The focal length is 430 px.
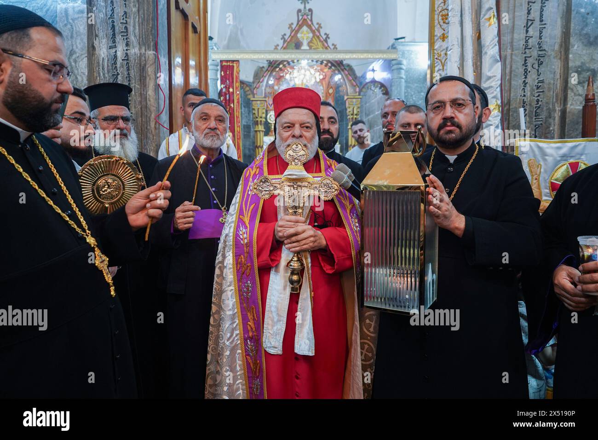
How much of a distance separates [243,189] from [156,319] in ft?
4.58

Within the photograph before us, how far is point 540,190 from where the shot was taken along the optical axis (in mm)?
4297

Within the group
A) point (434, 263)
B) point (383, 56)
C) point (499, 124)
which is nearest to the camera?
point (434, 263)

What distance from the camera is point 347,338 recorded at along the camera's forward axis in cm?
274

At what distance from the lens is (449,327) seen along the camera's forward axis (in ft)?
7.72

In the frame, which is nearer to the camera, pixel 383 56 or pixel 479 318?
pixel 479 318

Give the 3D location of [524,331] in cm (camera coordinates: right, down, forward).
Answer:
(190, 94, 361)

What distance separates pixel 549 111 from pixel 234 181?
3.99 m

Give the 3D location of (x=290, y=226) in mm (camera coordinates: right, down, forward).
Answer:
(-49, 36, 2488)

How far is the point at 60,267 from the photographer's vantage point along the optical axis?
1654 mm

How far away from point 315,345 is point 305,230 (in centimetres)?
72

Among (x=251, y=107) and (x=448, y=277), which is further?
(x=251, y=107)

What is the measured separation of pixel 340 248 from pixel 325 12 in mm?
17083

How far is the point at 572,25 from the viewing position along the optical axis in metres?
4.97

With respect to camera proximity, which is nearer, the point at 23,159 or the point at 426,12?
the point at 23,159

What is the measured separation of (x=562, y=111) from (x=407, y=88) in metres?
8.74

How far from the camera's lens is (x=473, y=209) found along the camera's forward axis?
242 cm

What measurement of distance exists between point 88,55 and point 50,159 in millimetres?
3685

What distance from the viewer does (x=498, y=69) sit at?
16.5ft

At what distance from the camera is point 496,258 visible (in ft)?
7.18

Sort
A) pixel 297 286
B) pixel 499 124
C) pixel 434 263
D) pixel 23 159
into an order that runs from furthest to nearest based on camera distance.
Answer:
pixel 499 124
pixel 297 286
pixel 434 263
pixel 23 159

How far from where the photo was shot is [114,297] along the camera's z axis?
1.93 m

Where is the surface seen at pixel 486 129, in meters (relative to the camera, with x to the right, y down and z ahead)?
(2.19, -1.06, 5.00)
